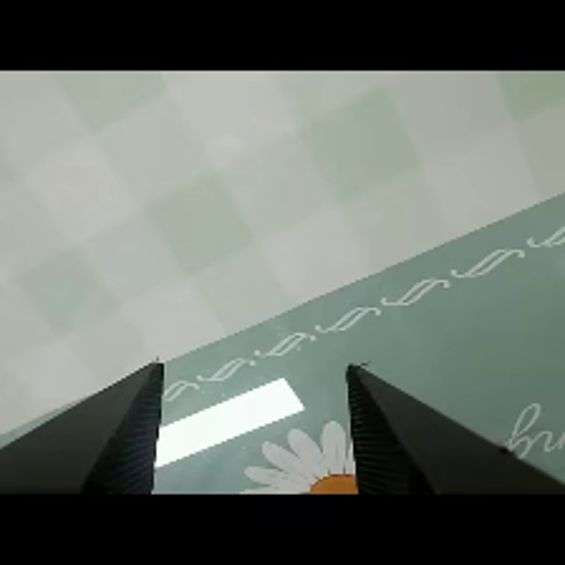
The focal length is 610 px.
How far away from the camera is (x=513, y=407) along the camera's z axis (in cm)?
31.7

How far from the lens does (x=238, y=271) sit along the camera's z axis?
0.943 feet

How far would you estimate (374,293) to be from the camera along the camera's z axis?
0.29 metres

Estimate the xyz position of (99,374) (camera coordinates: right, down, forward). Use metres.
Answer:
(-0.087, 0.044, 0.323)

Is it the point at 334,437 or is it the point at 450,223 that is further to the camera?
the point at 334,437

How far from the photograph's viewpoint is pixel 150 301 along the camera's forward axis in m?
0.30

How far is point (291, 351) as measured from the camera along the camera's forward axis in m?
0.31

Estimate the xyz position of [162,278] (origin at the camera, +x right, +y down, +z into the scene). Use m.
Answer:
(-0.048, -0.007, 0.292)

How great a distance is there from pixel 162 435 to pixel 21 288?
11.2 cm

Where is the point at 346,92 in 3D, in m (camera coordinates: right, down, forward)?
(0.034, -0.081, 0.243)

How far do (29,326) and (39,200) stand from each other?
0.07m

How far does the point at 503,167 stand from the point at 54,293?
21.6 cm

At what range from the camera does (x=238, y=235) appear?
278 mm

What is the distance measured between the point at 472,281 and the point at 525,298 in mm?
27

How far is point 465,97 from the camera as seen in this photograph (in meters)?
0.24

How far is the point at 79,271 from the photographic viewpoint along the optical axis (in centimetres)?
29.2

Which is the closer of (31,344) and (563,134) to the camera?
(563,134)

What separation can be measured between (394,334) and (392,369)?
0.070 ft

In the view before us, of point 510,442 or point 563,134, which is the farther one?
point 510,442

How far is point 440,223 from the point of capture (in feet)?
0.88

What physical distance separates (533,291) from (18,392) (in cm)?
27.1
